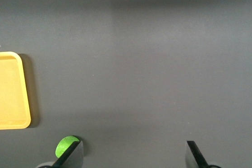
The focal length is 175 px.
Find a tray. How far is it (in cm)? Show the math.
Position in the image: (10, 89)
Opposite edges: (14, 52), (14, 129)
Size in the image = 129 − 52 = 77 px
True size ≈ 26.7 cm
Distance from the camera = focal length × true size ÷ size in the image = 175 × 26.7 ÷ 77 = 60.7 cm
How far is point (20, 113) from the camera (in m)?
0.622
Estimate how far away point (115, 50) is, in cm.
58.0
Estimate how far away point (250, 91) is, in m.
0.581
